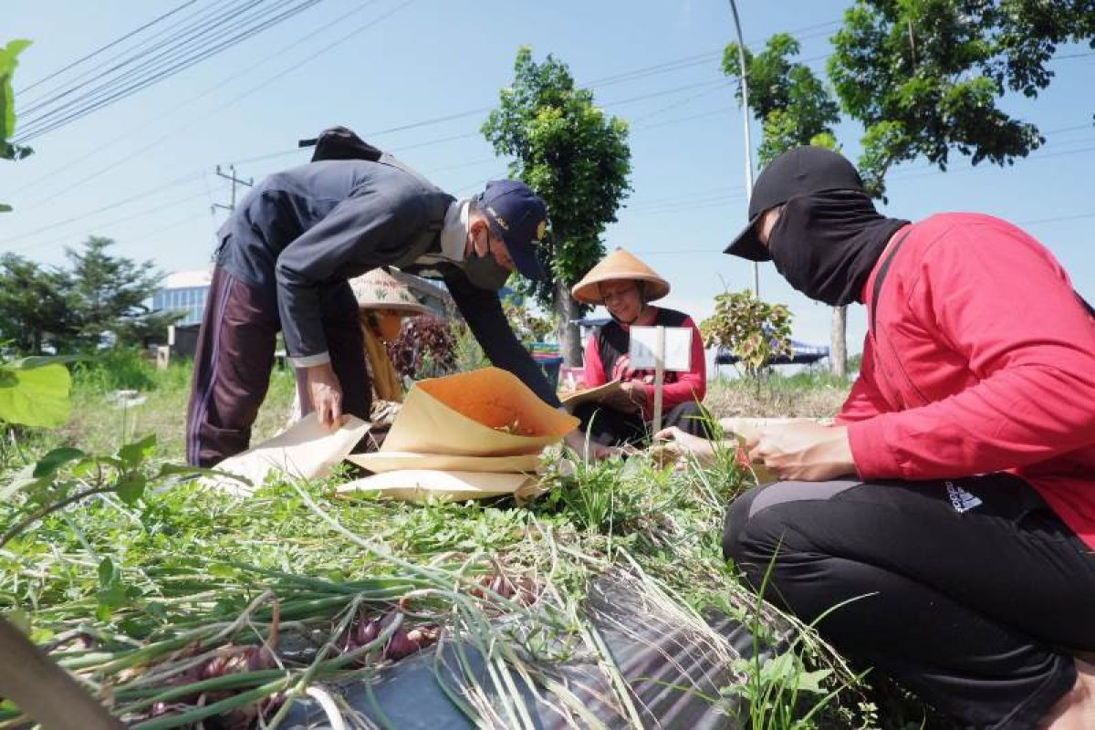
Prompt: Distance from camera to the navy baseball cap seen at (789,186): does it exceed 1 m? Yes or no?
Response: Yes

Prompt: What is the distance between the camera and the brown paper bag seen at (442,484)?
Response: Roughly 1.68 m

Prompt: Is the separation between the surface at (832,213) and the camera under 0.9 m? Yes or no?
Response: No

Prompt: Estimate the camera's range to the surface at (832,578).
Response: Roughly 1.50 m

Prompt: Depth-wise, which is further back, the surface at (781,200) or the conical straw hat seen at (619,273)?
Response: The conical straw hat seen at (619,273)

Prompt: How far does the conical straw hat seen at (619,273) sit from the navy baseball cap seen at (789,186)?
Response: Roughly 1.66 m

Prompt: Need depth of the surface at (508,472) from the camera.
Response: Roughly 1.76 m

